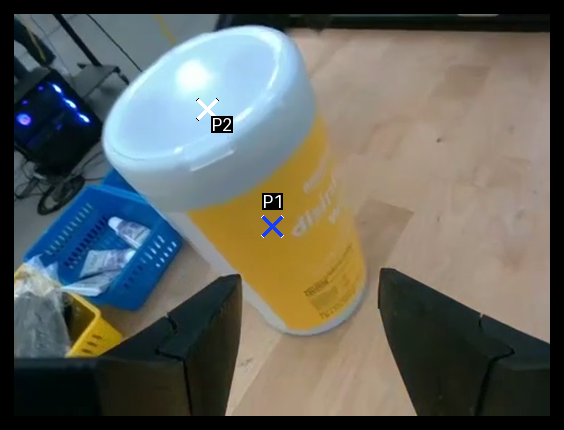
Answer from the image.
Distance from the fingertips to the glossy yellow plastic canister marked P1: 0.078 m.
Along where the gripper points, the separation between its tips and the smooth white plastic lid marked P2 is 0.061 m.
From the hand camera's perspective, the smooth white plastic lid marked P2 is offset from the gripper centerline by 0.047 m up.
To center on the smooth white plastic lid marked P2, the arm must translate left.
